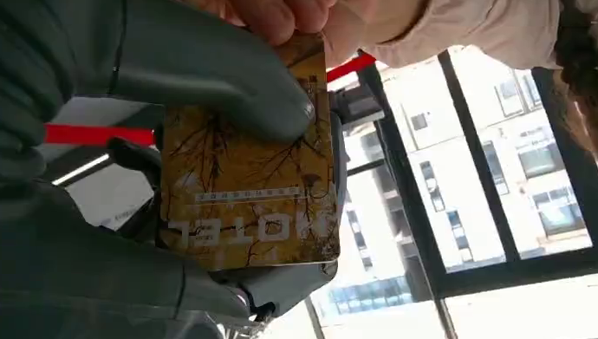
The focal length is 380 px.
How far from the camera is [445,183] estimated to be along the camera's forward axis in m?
3.22

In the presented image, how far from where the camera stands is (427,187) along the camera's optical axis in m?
3.28

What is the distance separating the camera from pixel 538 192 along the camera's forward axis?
9.588ft

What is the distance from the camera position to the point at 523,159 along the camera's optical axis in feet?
9.76

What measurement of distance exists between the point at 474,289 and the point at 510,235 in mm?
533

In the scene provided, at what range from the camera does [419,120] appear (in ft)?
10.84

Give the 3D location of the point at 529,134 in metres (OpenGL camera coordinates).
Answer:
(1.837, 0.275, -2.960)

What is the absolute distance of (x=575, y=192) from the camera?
2.75 metres

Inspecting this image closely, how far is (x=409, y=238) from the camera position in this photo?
336.8cm

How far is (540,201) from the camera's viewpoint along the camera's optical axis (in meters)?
2.91

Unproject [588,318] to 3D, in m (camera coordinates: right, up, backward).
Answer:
(2.198, -1.131, -2.771)

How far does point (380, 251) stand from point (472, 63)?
5.987ft

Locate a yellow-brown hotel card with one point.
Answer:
[253,186]

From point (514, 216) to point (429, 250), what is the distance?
2.388ft

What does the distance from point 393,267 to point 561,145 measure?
166.9 centimetres
